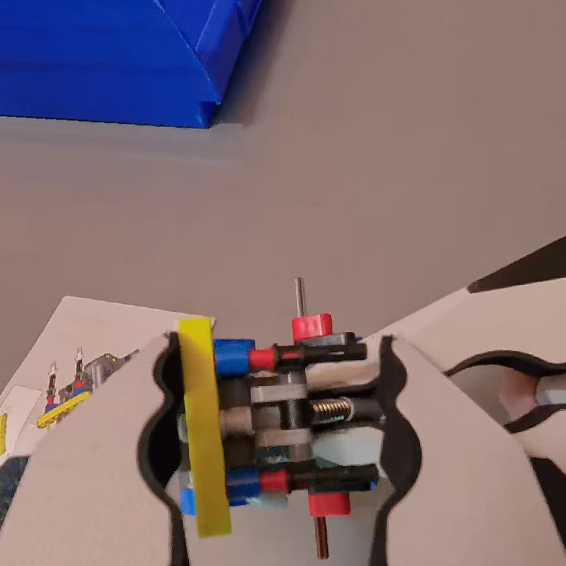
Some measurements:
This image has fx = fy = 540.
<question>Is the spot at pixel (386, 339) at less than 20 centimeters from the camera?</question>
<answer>yes</answer>
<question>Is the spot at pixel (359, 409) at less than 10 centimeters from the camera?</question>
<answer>no</answer>
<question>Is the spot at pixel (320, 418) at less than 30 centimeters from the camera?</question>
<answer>yes</answer>
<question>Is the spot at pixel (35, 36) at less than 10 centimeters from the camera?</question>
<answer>no</answer>
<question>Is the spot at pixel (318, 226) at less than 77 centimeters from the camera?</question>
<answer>yes</answer>
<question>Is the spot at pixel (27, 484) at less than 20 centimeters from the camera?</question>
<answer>yes</answer>
